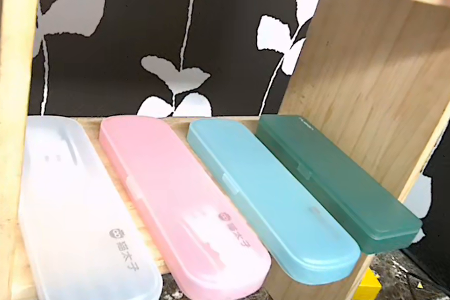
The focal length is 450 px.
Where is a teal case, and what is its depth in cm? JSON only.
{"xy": [375, 217], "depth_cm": 40.6}
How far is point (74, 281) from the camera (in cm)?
26.6
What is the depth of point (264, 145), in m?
0.477
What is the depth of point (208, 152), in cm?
44.2
